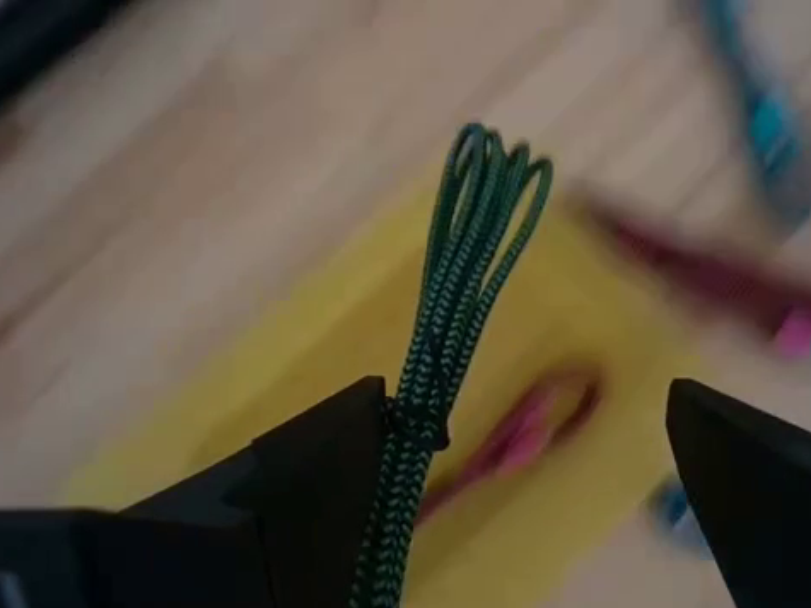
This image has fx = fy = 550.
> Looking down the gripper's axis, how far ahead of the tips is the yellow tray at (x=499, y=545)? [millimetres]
95mm
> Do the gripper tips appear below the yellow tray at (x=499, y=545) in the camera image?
no
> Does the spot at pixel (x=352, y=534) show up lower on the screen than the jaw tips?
yes
